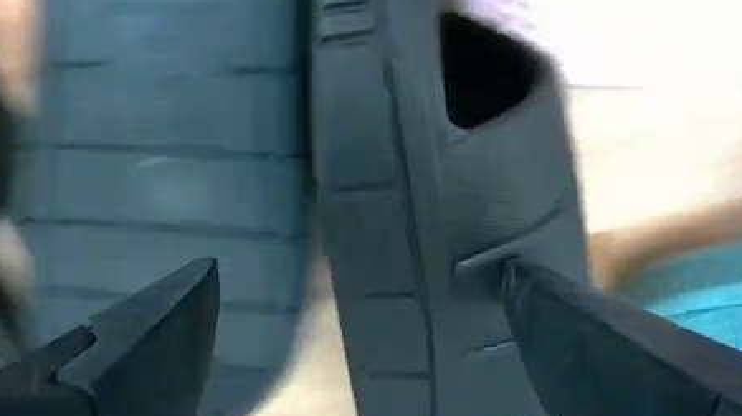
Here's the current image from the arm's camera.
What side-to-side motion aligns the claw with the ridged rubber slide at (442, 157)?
right: 1.3 centimeters
